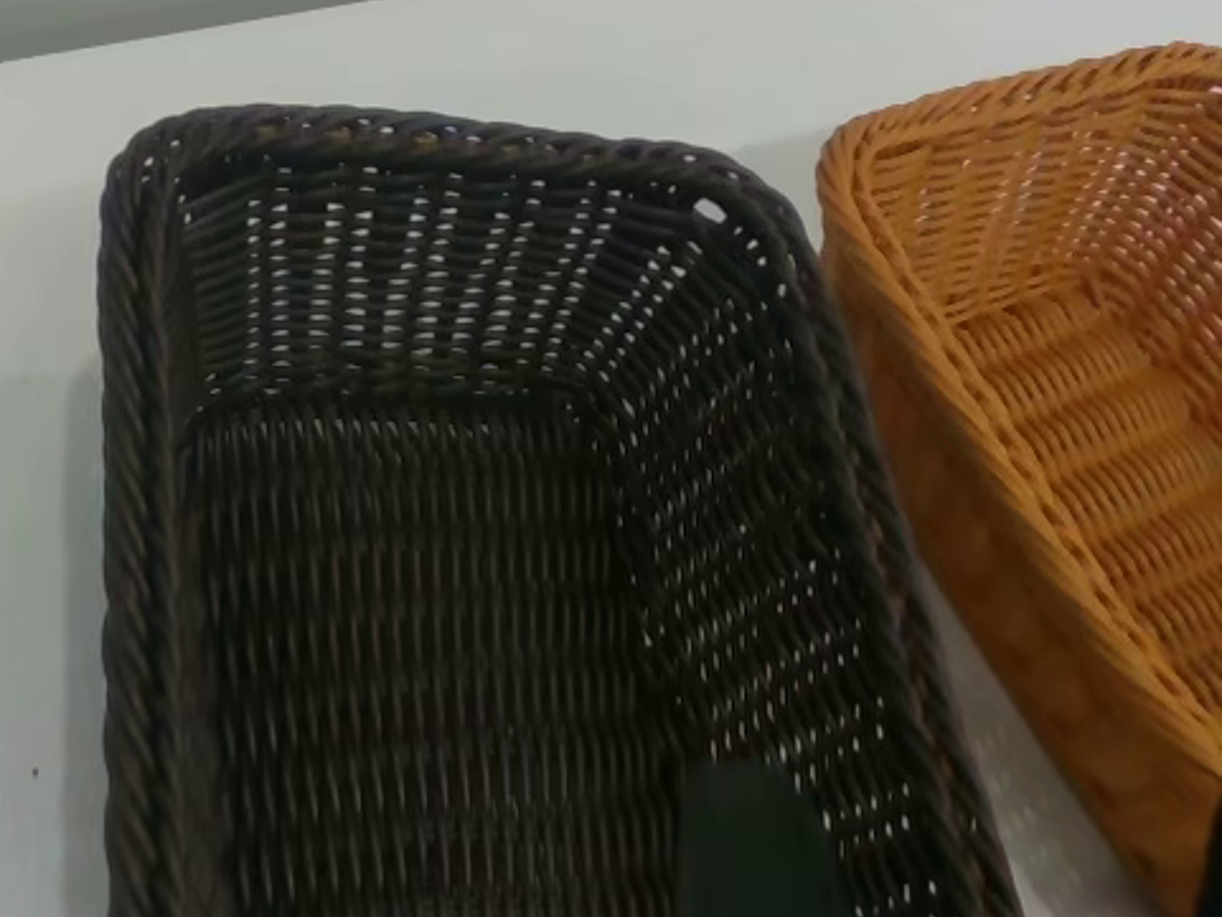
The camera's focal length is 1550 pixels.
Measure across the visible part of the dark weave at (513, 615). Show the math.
Actual size ≈ 20.2 cm
Endpoints: (107, 621), (920, 609)
Apparent size = √((920 - 107)² + (621 - 609)²) = 813 px
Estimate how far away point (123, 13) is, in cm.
63.9
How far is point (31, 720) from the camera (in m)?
0.435
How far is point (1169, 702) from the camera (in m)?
0.416
